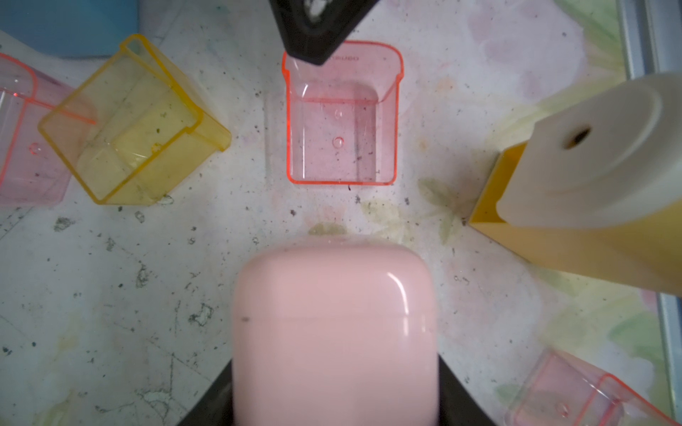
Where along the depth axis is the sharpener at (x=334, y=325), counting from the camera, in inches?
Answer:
2.2 in.
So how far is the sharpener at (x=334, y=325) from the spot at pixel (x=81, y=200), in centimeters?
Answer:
16.2 cm.
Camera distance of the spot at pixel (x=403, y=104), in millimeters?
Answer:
142 mm.
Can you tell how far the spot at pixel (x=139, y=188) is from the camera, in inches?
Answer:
4.4 in.
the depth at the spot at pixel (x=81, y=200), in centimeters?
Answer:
13.1 cm.
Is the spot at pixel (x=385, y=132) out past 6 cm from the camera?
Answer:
Yes.
